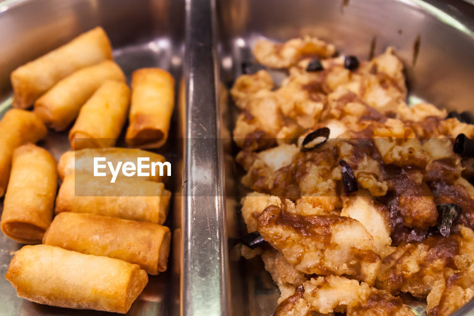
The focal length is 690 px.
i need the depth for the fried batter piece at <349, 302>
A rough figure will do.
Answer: Roughly 0.32 m
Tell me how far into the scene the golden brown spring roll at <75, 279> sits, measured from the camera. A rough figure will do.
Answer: Roughly 0.33 m
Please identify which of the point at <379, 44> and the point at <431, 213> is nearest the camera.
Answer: The point at <431, 213>
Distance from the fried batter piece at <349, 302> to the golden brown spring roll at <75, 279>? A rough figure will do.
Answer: Roughly 0.13 m
